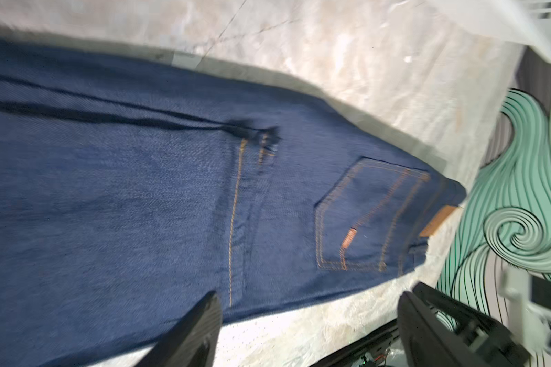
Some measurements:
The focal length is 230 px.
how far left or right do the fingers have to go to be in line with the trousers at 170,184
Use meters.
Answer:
Left 0.11 m.
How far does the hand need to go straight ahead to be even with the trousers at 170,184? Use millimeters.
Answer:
92 mm.
